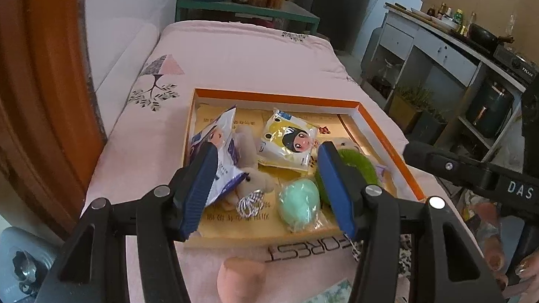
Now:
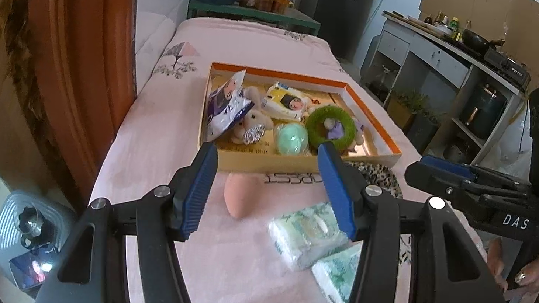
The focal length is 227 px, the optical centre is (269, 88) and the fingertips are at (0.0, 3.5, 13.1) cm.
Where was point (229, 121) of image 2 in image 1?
[217, 193]
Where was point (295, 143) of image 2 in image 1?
[303, 212]
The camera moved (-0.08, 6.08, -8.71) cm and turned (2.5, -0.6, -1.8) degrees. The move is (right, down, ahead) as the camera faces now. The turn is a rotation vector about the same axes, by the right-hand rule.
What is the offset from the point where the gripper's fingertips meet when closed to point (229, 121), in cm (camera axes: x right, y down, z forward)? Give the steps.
In image 1: (217, 193)
Lens distortion: too large to triangulate
Depth by eye ≈ 26.5 cm
Right of the camera ≈ -4.8 cm
Down from the camera ≈ 4.0 cm
From the fingertips = (right, down, depth) - fingertips = (-4.8, 4.0, 26.5) - (0.0, 3.5, 13.1) = (-4.8, 0.5, 13.4) cm
Between the fingers? no
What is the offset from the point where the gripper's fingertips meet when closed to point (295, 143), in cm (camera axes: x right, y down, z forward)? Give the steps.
In image 1: (303, 212)
Lens distortion: too large to triangulate
Depth by eye ≈ 27.5 cm
Right of the camera ≈ 3.2 cm
Down from the camera ≈ 6.9 cm
From the fingertips = (right, down, depth) - fingertips = (3.2, 6.9, 27.5) - (0.0, 3.5, 13.1) = (3.2, 3.4, 14.4) cm
Between the fingers? no
